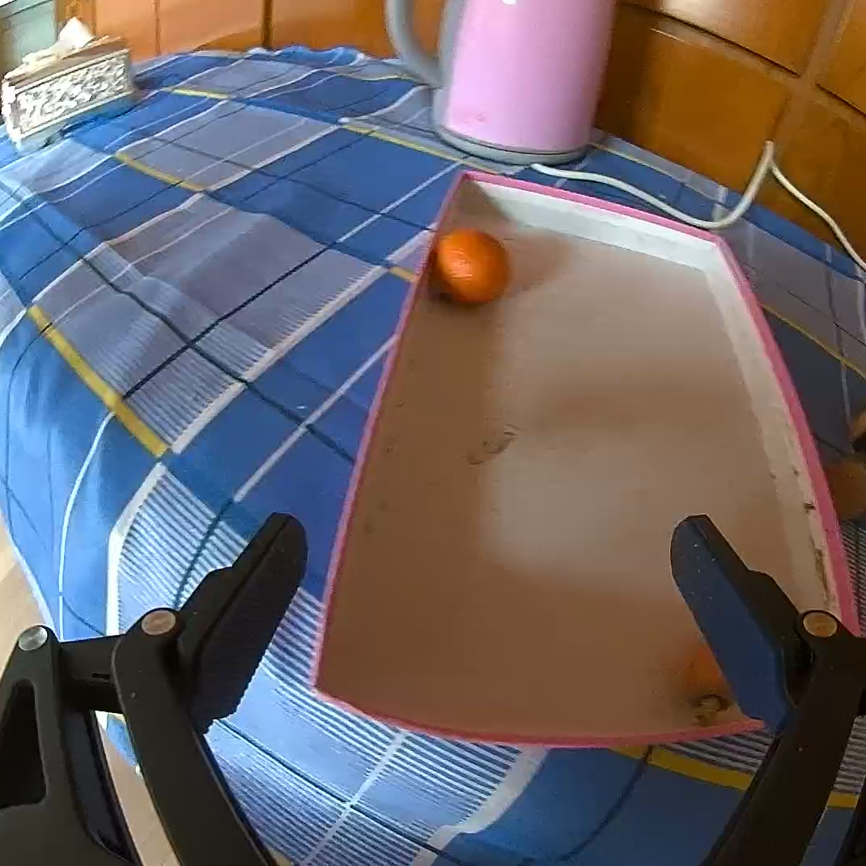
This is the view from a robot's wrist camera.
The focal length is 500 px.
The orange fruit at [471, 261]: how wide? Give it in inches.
1.4
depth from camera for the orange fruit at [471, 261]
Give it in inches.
9.1
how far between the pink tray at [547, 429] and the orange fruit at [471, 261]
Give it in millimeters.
87
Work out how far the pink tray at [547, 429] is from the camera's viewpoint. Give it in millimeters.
210
